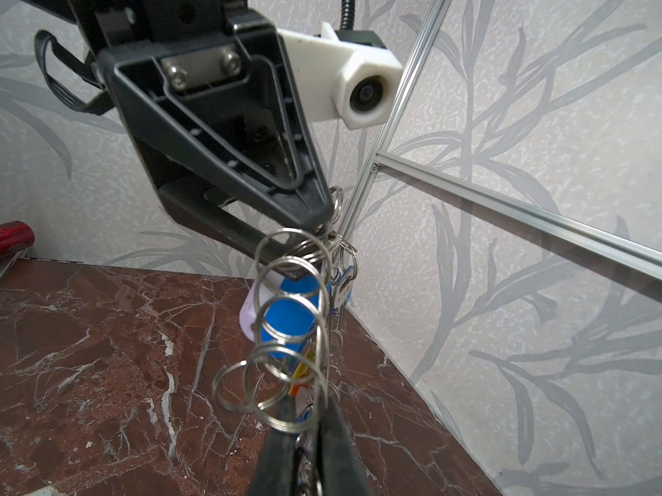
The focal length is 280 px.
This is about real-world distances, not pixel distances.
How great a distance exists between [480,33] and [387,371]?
0.720 m

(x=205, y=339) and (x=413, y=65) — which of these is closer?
(x=205, y=339)

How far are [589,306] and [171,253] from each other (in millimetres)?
813

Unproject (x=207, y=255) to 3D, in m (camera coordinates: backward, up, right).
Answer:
(-0.707, -0.018, -0.330)

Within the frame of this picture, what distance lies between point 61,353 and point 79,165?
0.350 meters

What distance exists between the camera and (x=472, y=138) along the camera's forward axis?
2.085ft

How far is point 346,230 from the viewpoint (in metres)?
0.883

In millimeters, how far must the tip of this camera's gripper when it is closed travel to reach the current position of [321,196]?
68

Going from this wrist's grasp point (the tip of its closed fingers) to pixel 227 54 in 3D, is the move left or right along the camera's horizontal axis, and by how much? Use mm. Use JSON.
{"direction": "left", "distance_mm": 29}

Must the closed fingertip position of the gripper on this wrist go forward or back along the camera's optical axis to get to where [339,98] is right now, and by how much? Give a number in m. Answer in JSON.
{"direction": "forward", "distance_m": 0.070}

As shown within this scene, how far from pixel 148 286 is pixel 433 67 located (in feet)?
2.682

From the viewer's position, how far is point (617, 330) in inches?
17.39

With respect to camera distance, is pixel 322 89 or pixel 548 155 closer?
pixel 322 89

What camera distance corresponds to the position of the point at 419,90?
75.7 centimetres

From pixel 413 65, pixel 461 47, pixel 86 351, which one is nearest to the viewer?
pixel 86 351

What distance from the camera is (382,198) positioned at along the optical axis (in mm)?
811

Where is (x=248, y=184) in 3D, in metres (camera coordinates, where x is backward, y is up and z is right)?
(-0.088, 0.019, -0.027)

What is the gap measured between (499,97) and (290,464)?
0.721m

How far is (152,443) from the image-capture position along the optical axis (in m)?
0.305

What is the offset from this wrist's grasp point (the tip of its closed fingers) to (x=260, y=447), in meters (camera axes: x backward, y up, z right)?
(-0.265, -0.195, -0.084)

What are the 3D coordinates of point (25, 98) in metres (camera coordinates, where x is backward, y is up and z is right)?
(-0.428, 0.240, -0.523)

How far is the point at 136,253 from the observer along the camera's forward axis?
0.616m

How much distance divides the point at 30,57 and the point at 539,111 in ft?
2.883

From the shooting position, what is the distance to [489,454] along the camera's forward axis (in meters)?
0.529

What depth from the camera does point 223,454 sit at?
1.087 ft

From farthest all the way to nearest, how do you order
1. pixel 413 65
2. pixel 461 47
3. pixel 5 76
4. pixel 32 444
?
1. pixel 413 65
2. pixel 461 47
3. pixel 5 76
4. pixel 32 444

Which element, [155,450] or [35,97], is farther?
[35,97]
